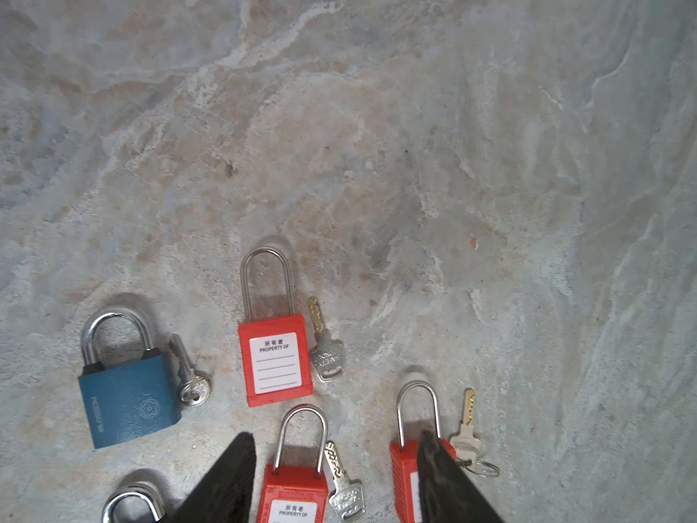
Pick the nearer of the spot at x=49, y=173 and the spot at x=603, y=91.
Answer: The spot at x=49, y=173
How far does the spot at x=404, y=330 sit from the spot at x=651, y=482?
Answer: Approx. 25.4 centimetres
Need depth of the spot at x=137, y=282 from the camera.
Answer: Approx. 16.9 centimetres
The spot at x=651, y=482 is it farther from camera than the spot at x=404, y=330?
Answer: Yes
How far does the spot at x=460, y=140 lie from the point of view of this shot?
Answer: Approx. 22.9 centimetres
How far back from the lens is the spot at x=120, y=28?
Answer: Approx. 17.7 centimetres
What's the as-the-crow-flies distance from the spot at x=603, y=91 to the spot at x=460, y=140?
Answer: Approx. 13.6 centimetres
